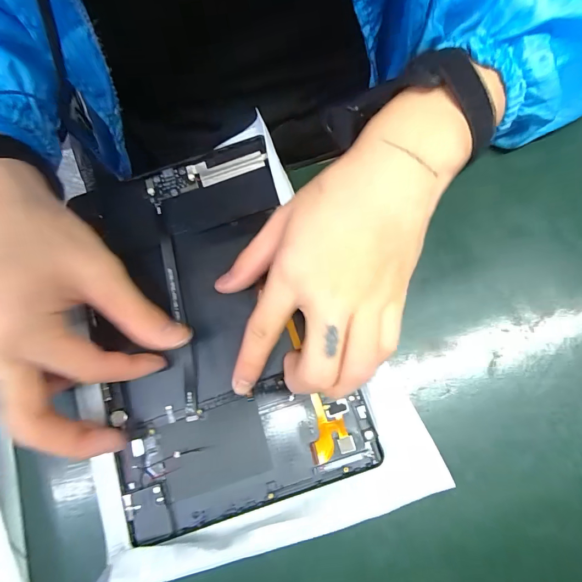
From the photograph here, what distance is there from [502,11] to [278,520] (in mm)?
307

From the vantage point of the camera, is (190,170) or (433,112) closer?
(433,112)

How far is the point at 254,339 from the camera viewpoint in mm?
211

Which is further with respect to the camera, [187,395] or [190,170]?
[190,170]

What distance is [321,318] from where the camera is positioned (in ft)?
0.616

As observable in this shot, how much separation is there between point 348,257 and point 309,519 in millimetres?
149

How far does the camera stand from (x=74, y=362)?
18.5 centimetres

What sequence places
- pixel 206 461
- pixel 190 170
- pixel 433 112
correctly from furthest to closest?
1. pixel 190 170
2. pixel 206 461
3. pixel 433 112

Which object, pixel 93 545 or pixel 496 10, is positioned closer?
pixel 496 10

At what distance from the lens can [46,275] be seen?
0.576ft

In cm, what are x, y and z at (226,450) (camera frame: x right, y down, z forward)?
(-4.0, 9.9, 22.3)

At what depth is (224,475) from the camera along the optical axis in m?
0.219

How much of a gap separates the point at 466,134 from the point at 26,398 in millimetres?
272

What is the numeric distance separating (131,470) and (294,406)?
4.20 inches

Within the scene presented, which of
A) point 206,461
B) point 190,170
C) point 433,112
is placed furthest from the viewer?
point 190,170

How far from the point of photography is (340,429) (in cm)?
21.6

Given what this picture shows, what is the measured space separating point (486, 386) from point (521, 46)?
0.644 ft

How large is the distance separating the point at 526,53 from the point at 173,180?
23.4cm

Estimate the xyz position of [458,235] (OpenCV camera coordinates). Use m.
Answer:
(0.113, -0.038, 0.243)

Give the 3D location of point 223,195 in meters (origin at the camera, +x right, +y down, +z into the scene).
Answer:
(-0.049, -0.070, 0.264)

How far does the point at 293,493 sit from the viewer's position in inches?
8.29

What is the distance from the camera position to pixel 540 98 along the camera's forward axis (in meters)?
0.211

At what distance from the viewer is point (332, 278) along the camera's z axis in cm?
18.8
